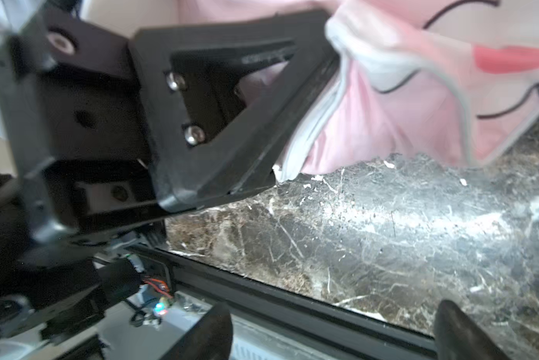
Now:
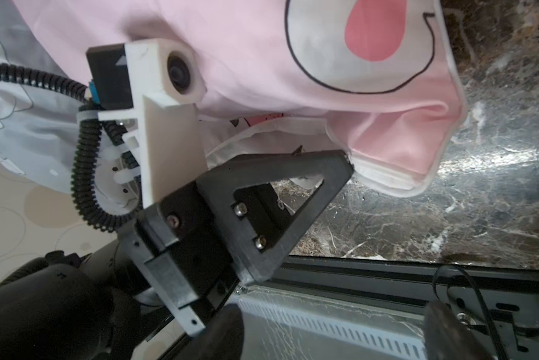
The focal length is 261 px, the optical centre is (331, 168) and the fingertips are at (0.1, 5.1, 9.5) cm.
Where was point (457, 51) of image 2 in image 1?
[533, 142]
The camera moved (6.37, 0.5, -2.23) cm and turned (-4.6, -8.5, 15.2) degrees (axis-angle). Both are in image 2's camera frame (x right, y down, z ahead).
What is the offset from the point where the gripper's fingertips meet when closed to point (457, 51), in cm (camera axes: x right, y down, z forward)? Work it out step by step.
In image 1: (533, 142)
Lens distortion: small
With the camera's turn undone = (533, 142) rotated by (4.6, 8.5, -15.2) degrees = (588, 49)
Parallax in x = 588 - 457 = 131 px
Pixels from centre = 588 - 331 = 257 px
Depth = (focal length * move right - pixels from centre * move ahead) / parallax = (261 * 6.37 - 257 * (-2.23)) / 131 = (1662.57 - (-573.11)) / 131 = 2235.68 / 131 = 17.1 cm
Right of the camera: about 8.2 cm
Down from the camera: about -7.1 cm
Offset = (right, down, depth) - fingertips = (8.2, -7.1, 17.1) - (0.1, 5.1, 9.5) = (8.1, -12.2, 7.6) cm
Between the fingers? no
